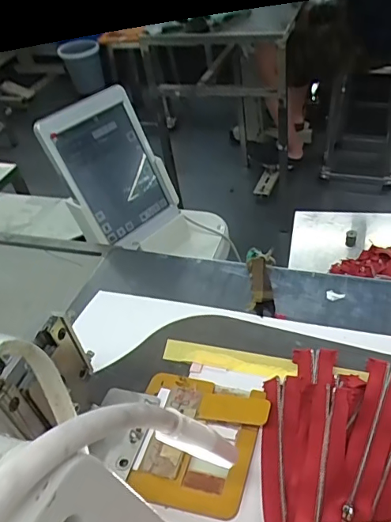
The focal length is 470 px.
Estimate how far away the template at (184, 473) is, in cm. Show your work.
Opposite edges: (209, 382), (181, 511)
Physical size: about 11.1 cm
Apparent size = sqrt((209 - 181)^2 + (511 - 382)^2) = 132 px
Distance = focal length * physical size / apparent size = 470 * 11.1 / 132 = 39.5 cm
